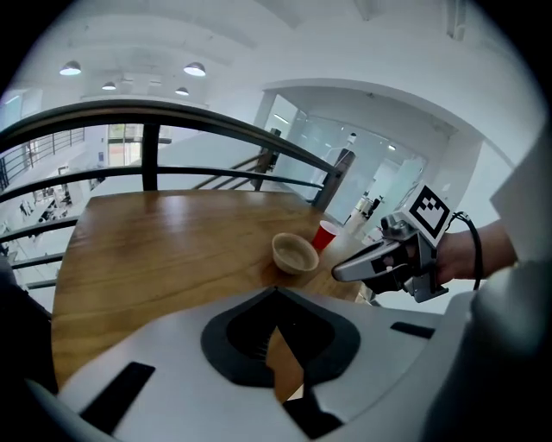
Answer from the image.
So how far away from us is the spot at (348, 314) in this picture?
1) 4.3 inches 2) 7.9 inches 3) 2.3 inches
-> 3
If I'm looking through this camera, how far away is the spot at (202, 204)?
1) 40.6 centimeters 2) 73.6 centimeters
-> 1
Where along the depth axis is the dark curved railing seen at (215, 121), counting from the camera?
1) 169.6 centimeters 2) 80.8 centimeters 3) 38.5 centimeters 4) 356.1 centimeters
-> 3
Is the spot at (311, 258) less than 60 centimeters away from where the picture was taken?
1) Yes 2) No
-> 1
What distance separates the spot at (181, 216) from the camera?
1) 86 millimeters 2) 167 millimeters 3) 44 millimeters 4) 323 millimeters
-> 4
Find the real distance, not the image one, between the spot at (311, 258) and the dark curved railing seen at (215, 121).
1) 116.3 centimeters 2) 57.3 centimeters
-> 2
